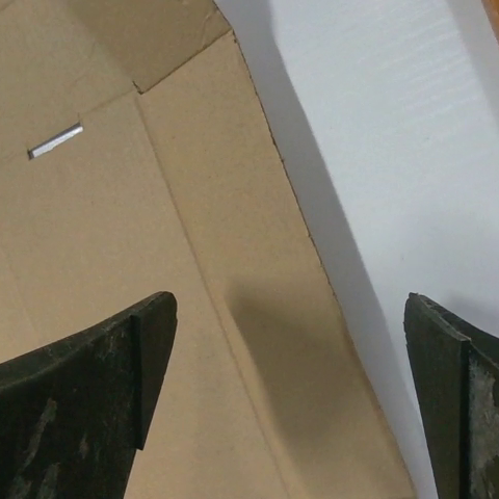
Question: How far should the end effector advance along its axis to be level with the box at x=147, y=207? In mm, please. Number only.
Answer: 47

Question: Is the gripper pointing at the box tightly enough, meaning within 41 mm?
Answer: no

